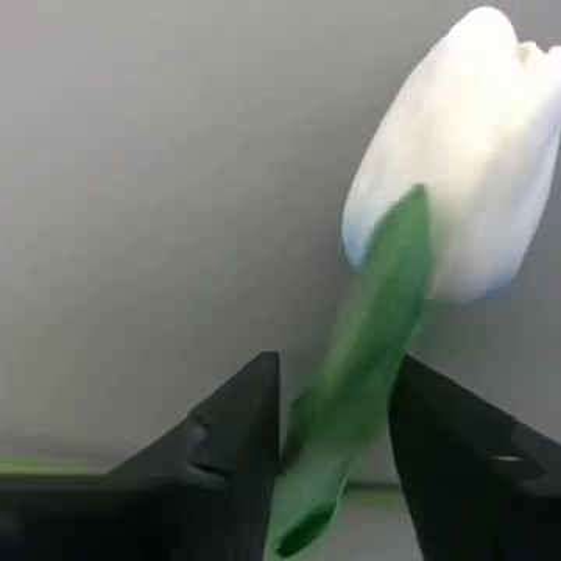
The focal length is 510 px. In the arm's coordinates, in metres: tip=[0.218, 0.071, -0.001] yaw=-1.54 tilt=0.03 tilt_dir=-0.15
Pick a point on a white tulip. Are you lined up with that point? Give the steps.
White tulip: pixel (468, 133)
Spot straight below the gripper: (337, 369)
Error right in the picture ≈ 0.019 m
Error up in the picture ≈ 0.049 m
Picture right, in the arm's axes = (cos(yaw), sin(yaw)) = (cos(-1.54), sin(-1.54)) = (0.031, -1.000)
Picture up, in the arm's axes = (-sin(yaw), cos(yaw)) = (1.000, 0.031)
Move = error right × picture right + error up × picture up = 0.019 × (0.031, -1.000) + 0.049 × (1.000, 0.031) = (0.050, -0.017) m
Target = tip + move = (0.218, 0.071) + (0.050, -0.017) = (0.268, 0.054) m
Distance to move = √(0.050² + (-0.017)²) = 0.053 m
Lined up (within 0.02 m)? 0.053 ≥ 0.02, so no
